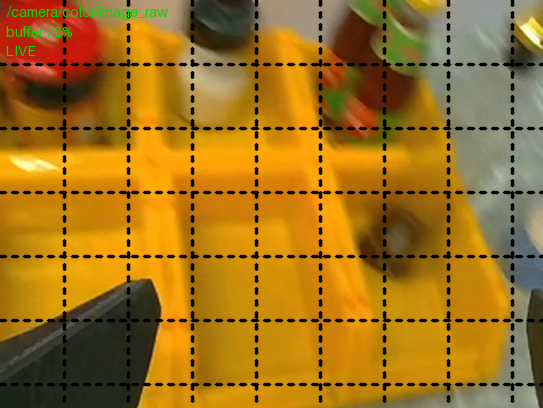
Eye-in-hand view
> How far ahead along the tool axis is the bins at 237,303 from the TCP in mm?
192
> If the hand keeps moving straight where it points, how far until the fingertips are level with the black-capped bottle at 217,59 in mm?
349
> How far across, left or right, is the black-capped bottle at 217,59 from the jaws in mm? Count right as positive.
-119
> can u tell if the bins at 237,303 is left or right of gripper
left
